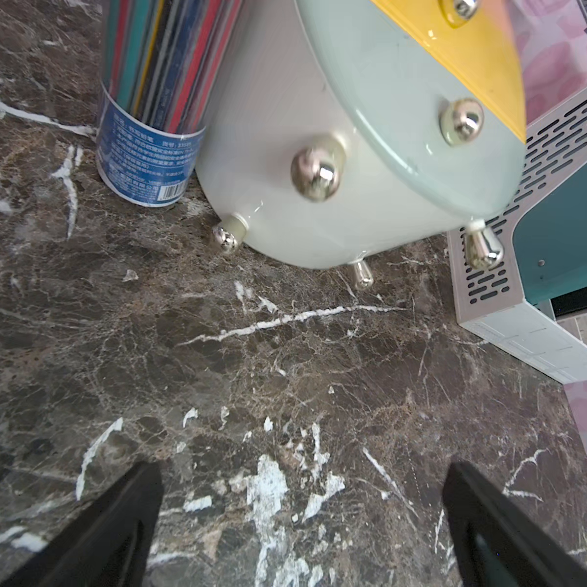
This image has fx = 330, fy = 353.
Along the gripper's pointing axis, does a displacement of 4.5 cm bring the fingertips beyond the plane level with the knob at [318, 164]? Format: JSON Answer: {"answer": false}
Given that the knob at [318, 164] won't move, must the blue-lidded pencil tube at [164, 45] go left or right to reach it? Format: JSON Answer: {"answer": "right"}
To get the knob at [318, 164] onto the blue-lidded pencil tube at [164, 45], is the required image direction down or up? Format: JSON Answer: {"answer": "up"}
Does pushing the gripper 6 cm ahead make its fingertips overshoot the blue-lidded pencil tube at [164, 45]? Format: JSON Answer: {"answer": false}
